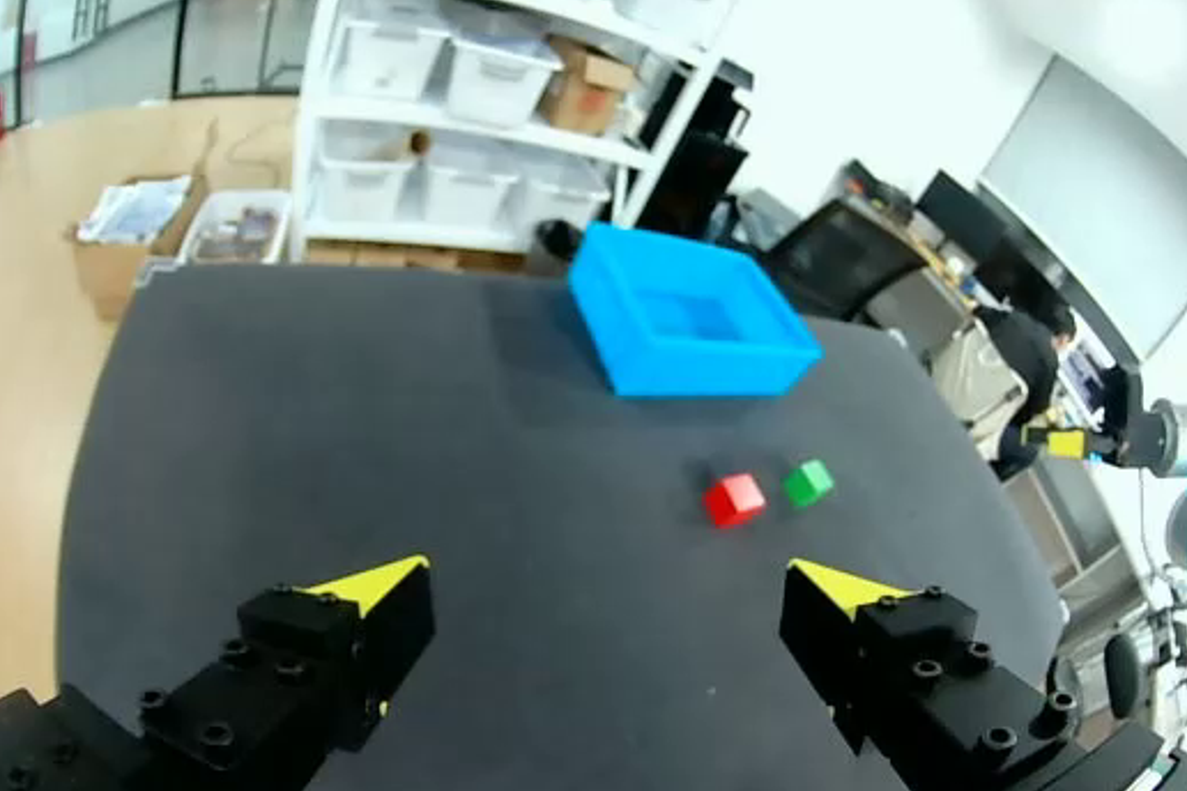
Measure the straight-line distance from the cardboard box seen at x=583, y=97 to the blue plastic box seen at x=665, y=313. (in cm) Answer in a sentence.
The straight-line distance between the cardboard box seen at x=583, y=97 and the blue plastic box seen at x=665, y=313 is 108.2 cm.
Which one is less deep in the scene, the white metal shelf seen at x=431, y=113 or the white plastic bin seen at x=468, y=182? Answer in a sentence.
In the depth comparison of the white metal shelf seen at x=431, y=113 and the white plastic bin seen at x=468, y=182, the closer one is the white metal shelf.
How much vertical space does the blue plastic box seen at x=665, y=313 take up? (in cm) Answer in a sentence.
In this pose, the height of the blue plastic box seen at x=665, y=313 is 6.8 cm.
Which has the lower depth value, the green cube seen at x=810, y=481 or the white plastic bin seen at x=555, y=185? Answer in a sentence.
In the depth comparison of the green cube seen at x=810, y=481 and the white plastic bin seen at x=555, y=185, the closer one is the green cube.
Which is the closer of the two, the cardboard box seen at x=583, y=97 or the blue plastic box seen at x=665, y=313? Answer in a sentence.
Of the cardboard box seen at x=583, y=97 and the blue plastic box seen at x=665, y=313, the one in front from the camera's view is the blue plastic box.
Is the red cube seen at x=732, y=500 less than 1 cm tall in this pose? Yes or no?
no
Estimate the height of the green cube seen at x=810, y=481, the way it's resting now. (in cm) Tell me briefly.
The green cube seen at x=810, y=481 stands 2.9 cm high.
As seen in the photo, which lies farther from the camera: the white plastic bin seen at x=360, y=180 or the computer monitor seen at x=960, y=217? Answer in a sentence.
Checking the white plastic bin seen at x=360, y=180 against the computer monitor seen at x=960, y=217, the farther from the camera turns out to be the computer monitor.
